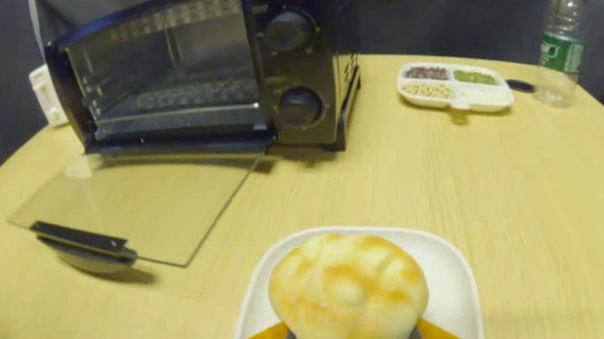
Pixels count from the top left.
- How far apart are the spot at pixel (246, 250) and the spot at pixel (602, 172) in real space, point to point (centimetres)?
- 34.0 cm
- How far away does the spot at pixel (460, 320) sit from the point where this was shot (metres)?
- 0.146 m
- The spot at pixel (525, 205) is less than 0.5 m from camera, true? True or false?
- true
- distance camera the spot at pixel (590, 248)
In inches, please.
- 6.4 in
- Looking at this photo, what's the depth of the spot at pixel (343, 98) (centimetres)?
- 31.7 cm
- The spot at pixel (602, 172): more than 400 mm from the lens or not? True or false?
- false
